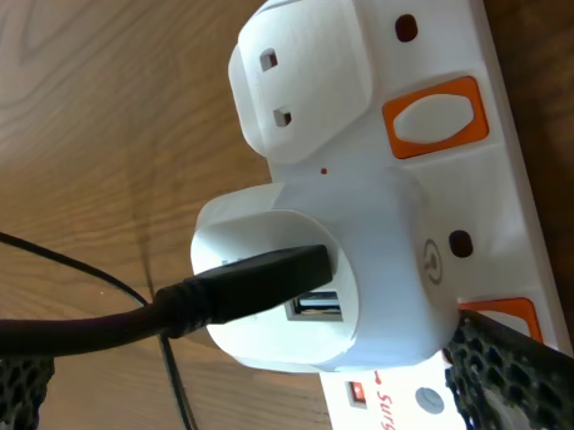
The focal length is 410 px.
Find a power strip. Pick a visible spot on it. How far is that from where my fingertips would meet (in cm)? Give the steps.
Where the fingertips would meet: at (229, 359), depth ≈ 9.5 cm
Power strip: at (366, 75), depth ≈ 10.5 cm
Forward = object depth - fingertip depth = 10.5 - 9.5 = 1.0 cm
Right of the fingertips ≈ 3.5 cm
Down from the fingertips ≈ -6.9 cm
Total distance = √(forward² + right² + down²) = √(1.0² + 3.5² + (-6.9)²) = 7.8 cm
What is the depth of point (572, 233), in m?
0.102
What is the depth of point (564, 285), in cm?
10.5
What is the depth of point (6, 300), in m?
0.480
